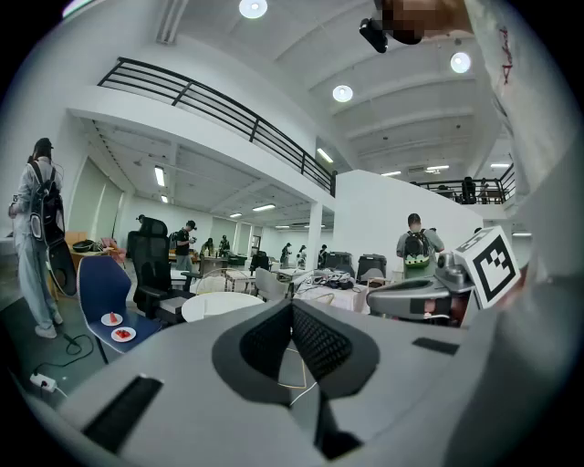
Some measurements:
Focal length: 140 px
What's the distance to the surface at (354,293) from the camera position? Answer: 1.279 metres
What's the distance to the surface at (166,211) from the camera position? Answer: 4.355 metres
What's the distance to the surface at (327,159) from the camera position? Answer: 5.206 metres
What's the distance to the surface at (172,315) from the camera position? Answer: 0.719 metres
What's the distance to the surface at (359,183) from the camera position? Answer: 3.936 metres
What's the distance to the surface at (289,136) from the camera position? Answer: 3.199 metres
